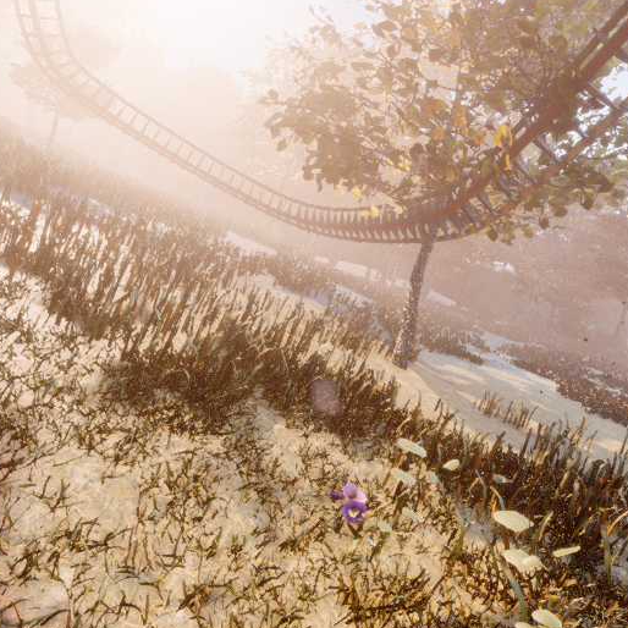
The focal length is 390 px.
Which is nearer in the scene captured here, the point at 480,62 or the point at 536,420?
the point at 480,62

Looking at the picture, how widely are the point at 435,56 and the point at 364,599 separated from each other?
1549cm

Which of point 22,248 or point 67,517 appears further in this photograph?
point 22,248

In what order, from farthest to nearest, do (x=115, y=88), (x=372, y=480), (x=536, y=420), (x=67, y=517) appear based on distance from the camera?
(x=115, y=88), (x=536, y=420), (x=372, y=480), (x=67, y=517)

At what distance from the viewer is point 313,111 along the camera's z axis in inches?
624

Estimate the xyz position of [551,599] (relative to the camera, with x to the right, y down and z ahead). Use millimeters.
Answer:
(3490, 4205, 6113)

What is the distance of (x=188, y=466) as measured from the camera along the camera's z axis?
6.20m

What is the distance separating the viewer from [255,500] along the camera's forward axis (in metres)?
6.25

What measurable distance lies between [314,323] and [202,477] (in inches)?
475

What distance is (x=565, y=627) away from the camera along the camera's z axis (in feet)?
18.6

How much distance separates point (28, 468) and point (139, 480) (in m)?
1.36

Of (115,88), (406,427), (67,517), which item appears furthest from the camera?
(115,88)

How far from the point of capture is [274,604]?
475 centimetres

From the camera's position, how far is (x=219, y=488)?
6143 millimetres

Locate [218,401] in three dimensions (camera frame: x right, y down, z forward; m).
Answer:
(-1.96, 1.76, 7.90)

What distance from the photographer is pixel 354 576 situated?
229 inches

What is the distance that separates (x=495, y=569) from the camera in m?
6.54

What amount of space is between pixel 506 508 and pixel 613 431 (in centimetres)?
1604

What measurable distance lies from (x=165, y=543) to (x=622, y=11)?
16025 mm

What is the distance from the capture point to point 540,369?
34.0m

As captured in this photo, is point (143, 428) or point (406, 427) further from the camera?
point (406, 427)

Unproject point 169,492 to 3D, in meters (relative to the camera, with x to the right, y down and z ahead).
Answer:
(-2.05, 2.51, 5.49)

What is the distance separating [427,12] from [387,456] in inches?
523
